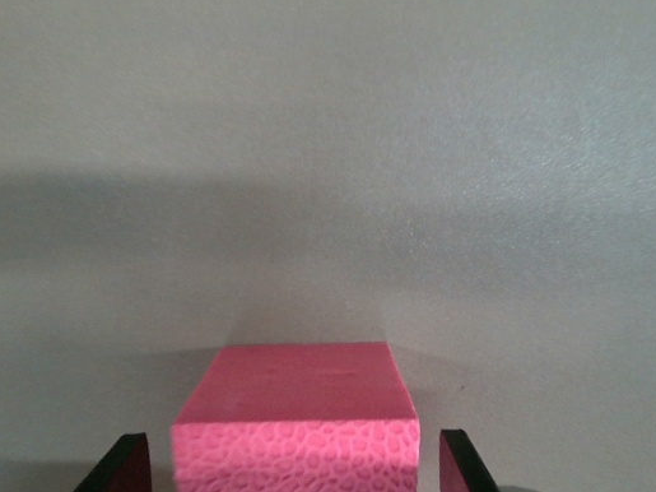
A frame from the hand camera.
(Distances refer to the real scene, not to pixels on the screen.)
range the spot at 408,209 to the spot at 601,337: 0.085 metres
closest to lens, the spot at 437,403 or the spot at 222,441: The spot at 222,441
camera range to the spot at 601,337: 0.177 metres
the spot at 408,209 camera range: 0.173 metres
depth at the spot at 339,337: 0.178 metres
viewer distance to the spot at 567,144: 0.170 metres
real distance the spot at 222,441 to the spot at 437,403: 0.093 metres
